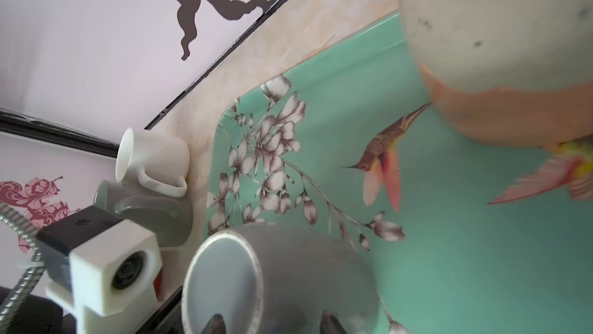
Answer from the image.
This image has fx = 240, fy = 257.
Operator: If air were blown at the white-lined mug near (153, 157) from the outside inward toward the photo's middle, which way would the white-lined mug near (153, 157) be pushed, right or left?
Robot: right
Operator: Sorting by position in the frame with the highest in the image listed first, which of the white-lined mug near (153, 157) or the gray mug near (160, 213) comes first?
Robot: the white-lined mug
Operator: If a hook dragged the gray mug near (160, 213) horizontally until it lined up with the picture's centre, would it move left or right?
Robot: right
